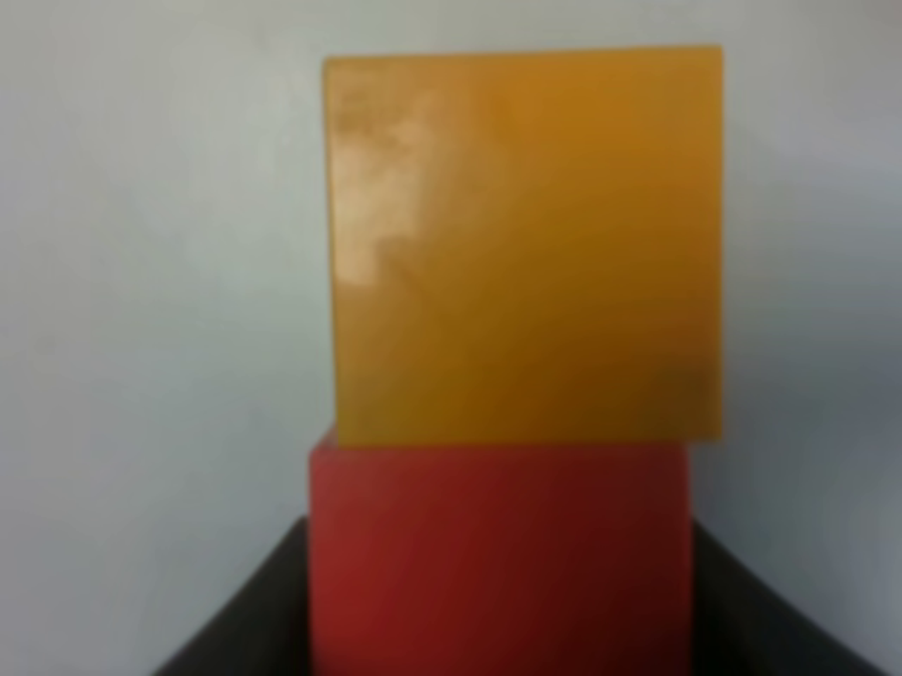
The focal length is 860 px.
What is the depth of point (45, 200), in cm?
11.8
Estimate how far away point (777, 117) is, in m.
0.12
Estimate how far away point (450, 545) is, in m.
0.09
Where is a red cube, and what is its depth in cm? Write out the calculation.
Pixel: (465, 562)
Endpoints: (310, 557), (689, 557)
Apparent span = 689 - 310 = 379 px
Physical span ~ 3.9 cm
Distance from the camera = focal length * physical span / apparent span = 860 * 3.9 / 379 = 8.8 cm
